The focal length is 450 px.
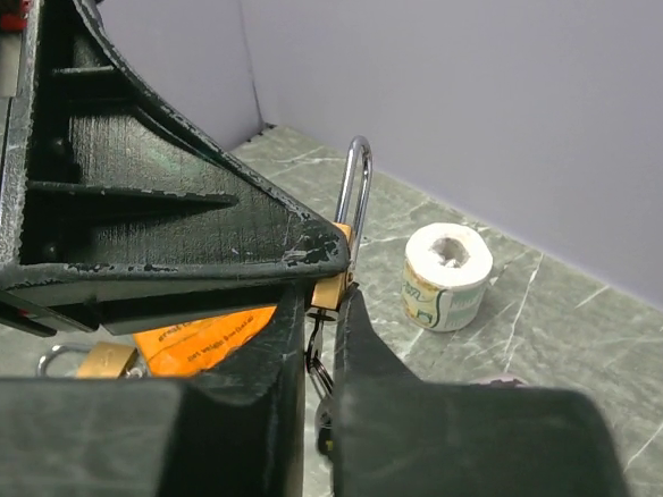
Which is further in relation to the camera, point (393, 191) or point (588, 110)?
point (393, 191)

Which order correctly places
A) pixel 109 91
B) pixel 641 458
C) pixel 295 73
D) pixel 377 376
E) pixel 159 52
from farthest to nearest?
pixel 295 73 > pixel 159 52 > pixel 641 458 > pixel 109 91 > pixel 377 376

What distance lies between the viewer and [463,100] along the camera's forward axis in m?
0.581

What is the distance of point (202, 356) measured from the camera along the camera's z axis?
52.0cm

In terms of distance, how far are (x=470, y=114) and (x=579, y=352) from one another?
0.330 metres

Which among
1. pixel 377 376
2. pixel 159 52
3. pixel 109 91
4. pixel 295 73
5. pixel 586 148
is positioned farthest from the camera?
pixel 295 73

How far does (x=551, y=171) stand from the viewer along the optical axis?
1.833 feet

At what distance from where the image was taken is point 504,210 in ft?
2.123

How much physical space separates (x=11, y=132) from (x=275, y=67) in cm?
73.1

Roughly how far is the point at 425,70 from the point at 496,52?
0.344 feet

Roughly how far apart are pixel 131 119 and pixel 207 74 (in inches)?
26.95

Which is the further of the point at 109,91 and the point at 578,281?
the point at 578,281

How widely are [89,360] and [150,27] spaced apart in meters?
0.458

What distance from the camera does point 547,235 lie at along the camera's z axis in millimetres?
623

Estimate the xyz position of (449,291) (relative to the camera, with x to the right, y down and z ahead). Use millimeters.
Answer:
(129, 47, 490)

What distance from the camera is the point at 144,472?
0.030 metres

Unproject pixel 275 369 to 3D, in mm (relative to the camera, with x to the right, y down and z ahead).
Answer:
(-10, 22, 80)

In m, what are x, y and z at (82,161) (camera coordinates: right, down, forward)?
(-0.068, -0.024, 0.122)

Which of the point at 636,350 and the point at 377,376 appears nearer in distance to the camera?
the point at 377,376

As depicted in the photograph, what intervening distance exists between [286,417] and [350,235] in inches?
3.06

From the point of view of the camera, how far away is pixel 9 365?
541 millimetres

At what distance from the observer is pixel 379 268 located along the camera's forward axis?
62.6cm

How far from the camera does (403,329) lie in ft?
1.833
